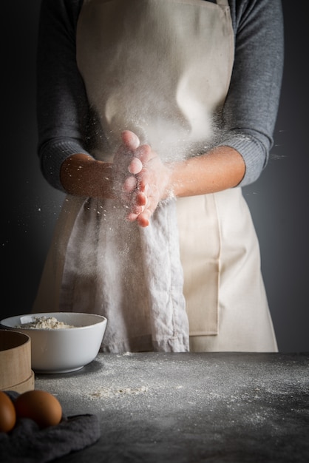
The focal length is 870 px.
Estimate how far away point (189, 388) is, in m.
1.133
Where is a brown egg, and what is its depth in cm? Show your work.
Location: (39, 407)
Edge pixels: (15, 400), (61, 416)
Size in pixels = √((61 - 15)² + (416 - 400)²) = 49 px
True size ≈ 5.3 cm
Depth = focal length × true size / size in pixels = 870 × 5.3 / 49 = 94.1 cm
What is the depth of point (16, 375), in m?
1.058
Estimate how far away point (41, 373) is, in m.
1.213
